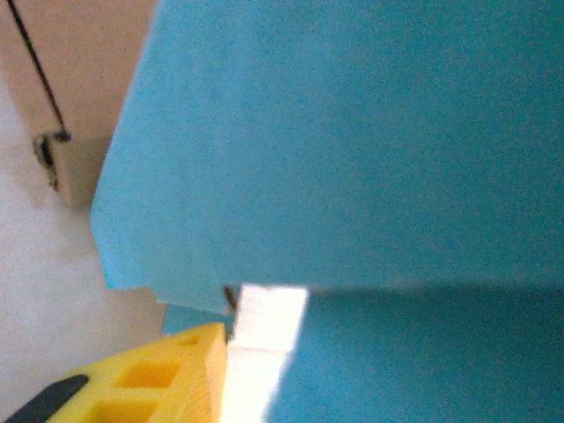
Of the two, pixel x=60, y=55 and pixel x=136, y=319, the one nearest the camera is pixel x=60, y=55.
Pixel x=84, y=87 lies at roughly 7 centimetres from the camera.
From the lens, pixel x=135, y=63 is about 7 centimetres away.
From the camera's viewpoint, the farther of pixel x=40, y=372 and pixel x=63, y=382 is pixel x=40, y=372.
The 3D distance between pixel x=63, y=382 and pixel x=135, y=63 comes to 6 centimetres.
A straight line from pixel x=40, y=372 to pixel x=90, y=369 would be 5 centimetres long.
